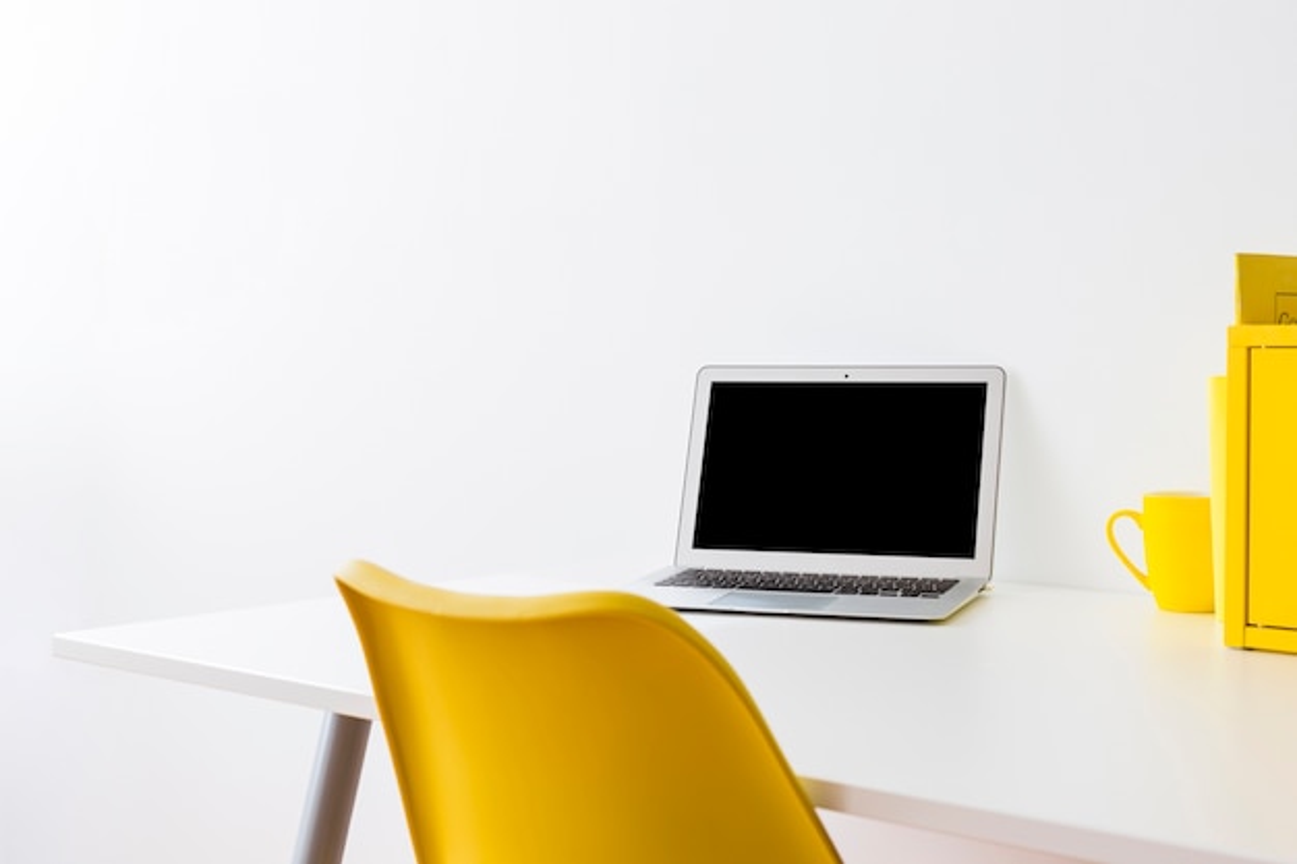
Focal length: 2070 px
Q1. How far is the laptop touchpad at (x=771, y=601) located from the mug handle at (x=1117, y=545)?
A1. around 33 centimetres

Q2. Give the depth of the mug handle relative to the camera.
A2. around 192 centimetres

Q3. Give the 3D distance separating the yellow mug at (x=1173, y=550) and the laptop at (x=840, y=492).
A3. around 34 centimetres

Q4. So is the laptop at (x=840, y=492) further from the camera than 100 centimetres, would you say?
A4. yes

Q5. how far between point (x=1140, y=61) and the laptop keyboard at (x=813, y=583)
A5. around 57 centimetres

Q6. For the log: distance between point (x=231, y=100) and point (x=398, y=251)?
A6. around 35 centimetres

Q7. Give me the depth of the laptop touchpad.
A7. around 185 centimetres

Q8. How much farther than point (x=1140, y=61) is point (x=398, y=251) from the camera?
A8. around 49 centimetres

